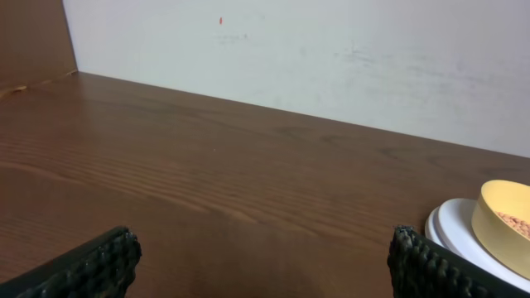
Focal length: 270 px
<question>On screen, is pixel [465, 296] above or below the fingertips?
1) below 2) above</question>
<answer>1</answer>
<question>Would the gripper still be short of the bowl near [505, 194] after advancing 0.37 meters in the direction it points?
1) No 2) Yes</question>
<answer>1</answer>
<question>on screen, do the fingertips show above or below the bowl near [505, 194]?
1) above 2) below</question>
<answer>2</answer>
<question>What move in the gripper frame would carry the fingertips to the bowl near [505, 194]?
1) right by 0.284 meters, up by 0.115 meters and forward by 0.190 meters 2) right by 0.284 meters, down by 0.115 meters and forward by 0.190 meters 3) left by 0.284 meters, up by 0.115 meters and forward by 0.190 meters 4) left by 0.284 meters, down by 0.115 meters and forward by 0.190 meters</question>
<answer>2</answer>
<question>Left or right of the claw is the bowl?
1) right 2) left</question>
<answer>1</answer>
